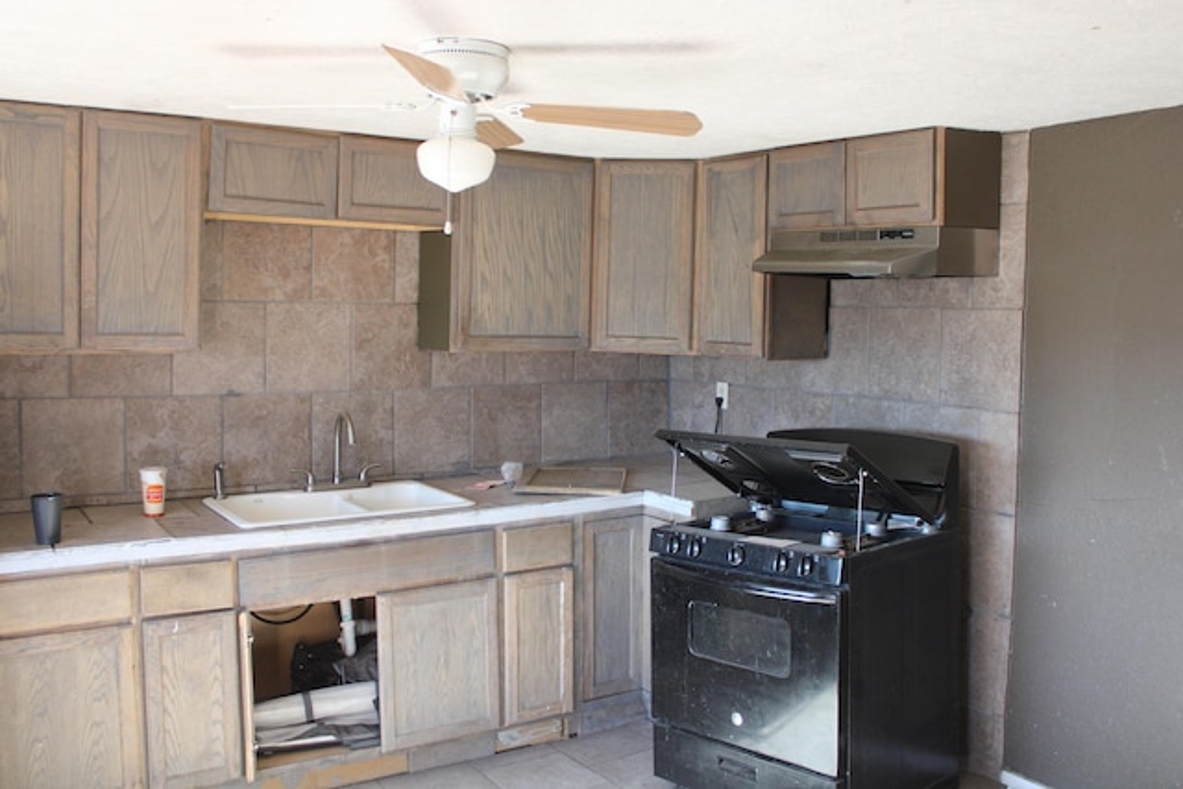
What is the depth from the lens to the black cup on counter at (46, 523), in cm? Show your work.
Edges: (46, 492), (46, 546)
Real size across the view ≈ 14.9 cm
Size in pixels = 546 - 492 = 54 px
Focal length ≈ 1130 px
Distance = focal length * real size / size in pixels = 1130 * 14.9 / 54 = 311.8 cm
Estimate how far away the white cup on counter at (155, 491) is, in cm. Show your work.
Edges: (153, 466), (153, 517)
Real size across the view ≈ 15.9 cm
Size in pixels = 517 - 466 = 51 px
Distance = focal length * real size / size in pixels = 1130 * 15.9 / 51 = 352.3 cm
